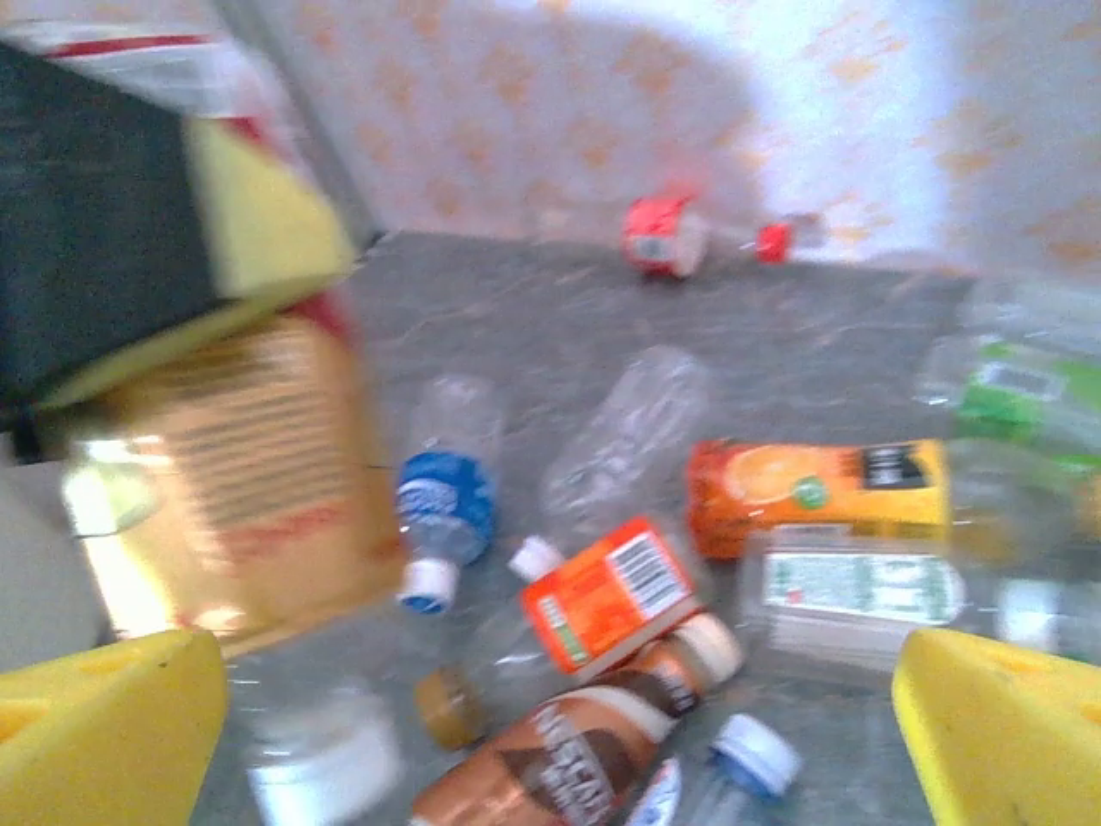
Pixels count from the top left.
| the orange-labelled bottle at pixel x=611, y=596 aperture needed (centimeters) | 5.3 |
| spatial distance the orange-labelled bottle at pixel x=611, y=596 to the orange juice bottle at pixel x=818, y=493 (centimeters) | 11.4 |
| the orange-labelled bottle at pixel x=611, y=596 depth (from camera) (centimeters) | 32.4 |
| the orange-labelled bottle at pixel x=611, y=596 long side (centimeters) | 15.5 |
| the orange juice bottle at pixel x=818, y=493 range from camera (centimeters) | 33.1 |
